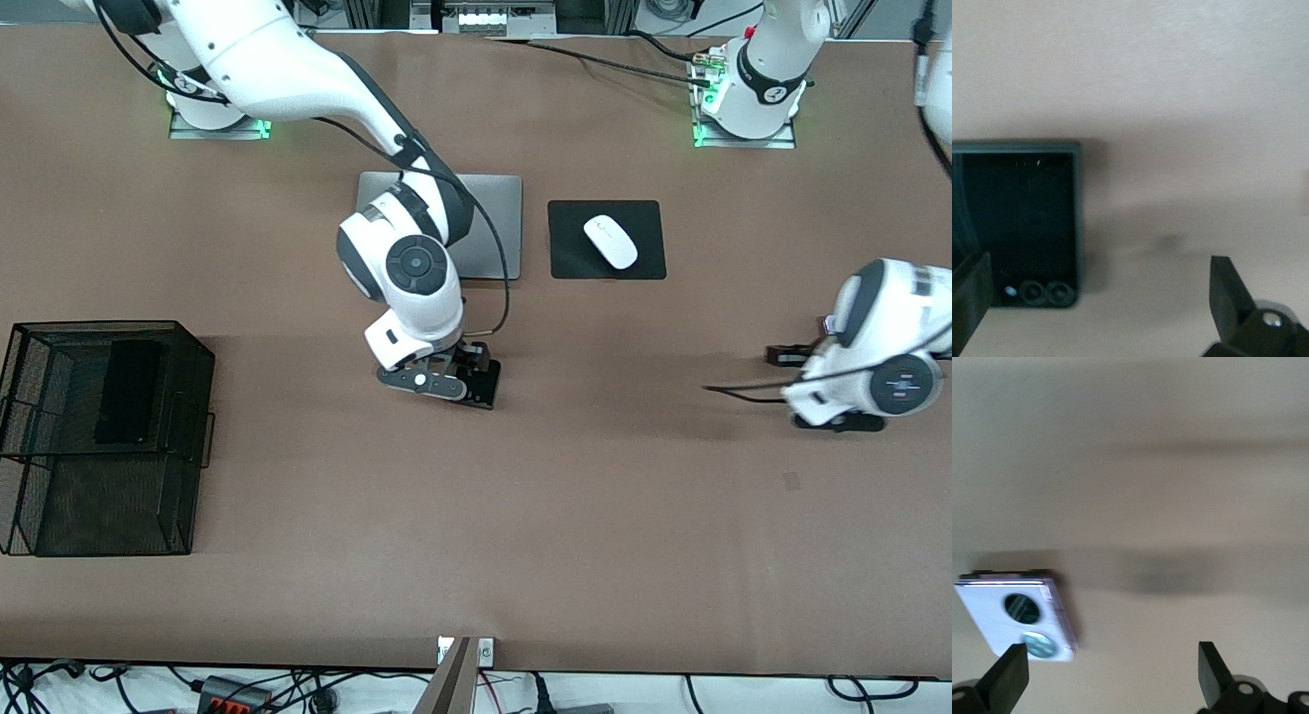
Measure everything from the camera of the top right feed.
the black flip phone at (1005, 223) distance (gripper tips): 5.1cm.
